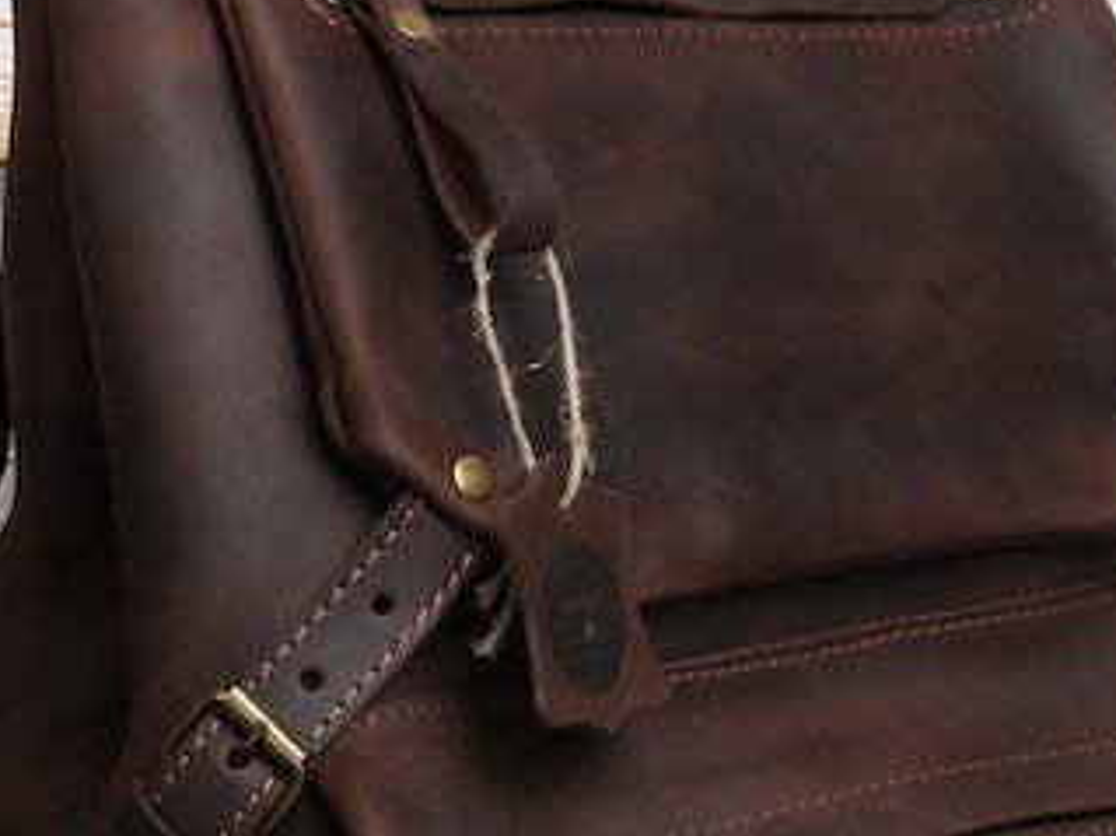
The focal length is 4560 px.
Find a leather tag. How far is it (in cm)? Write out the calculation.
Location: (578, 603)
Edges: (547, 459), (606, 729)
Size in pixels = sqrt((606 - 547)**2 + (729 - 459)**2) = 276 px
Actual size ~ 5.4 cm
Distance = focal length * actual size / size in pixels = 4560 * 5.4 / 276 = 89.2 cm
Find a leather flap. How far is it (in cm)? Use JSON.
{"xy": [715, 208], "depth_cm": 95.4}
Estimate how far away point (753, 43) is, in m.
0.979
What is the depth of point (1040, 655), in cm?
98.0
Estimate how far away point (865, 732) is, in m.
0.943
